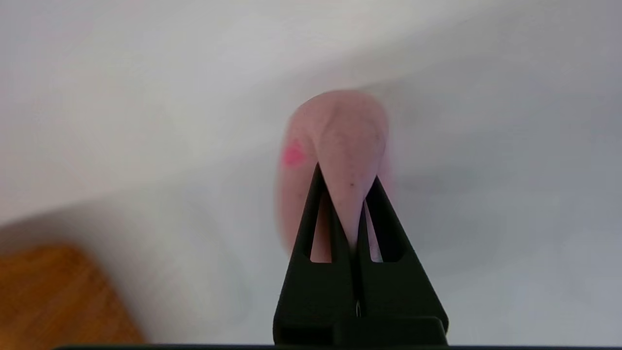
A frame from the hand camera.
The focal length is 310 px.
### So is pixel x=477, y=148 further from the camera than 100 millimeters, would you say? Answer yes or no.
yes

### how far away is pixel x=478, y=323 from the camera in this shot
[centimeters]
24.0 centimeters

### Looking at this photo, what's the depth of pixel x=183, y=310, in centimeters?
26.6 centimeters

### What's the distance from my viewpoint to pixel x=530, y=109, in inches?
7.3 inches

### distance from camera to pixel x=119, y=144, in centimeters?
22.1 centimeters

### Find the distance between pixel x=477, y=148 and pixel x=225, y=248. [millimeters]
190 millimeters

